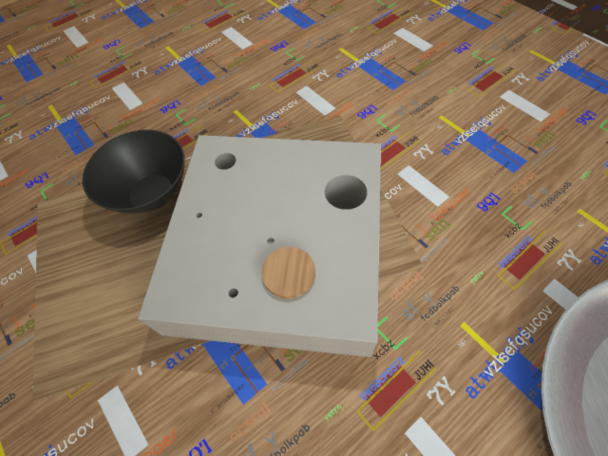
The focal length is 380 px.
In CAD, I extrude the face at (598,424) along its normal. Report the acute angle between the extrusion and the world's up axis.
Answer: 0°
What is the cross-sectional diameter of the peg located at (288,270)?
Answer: 0.045 m
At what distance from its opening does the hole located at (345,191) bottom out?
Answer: 0.048 m
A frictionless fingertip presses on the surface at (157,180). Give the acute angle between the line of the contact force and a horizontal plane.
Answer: 88°
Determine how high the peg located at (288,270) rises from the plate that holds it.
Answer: 0.006 m
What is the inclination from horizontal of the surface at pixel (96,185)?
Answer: 62°
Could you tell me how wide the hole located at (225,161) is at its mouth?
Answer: 0.022 m
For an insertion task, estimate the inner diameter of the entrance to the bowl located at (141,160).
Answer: 0.102 m
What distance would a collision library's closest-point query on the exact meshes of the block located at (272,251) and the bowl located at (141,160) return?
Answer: 0.006 m
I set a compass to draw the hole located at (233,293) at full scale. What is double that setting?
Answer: 0.008 m
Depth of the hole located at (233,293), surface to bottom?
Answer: 0.014 m
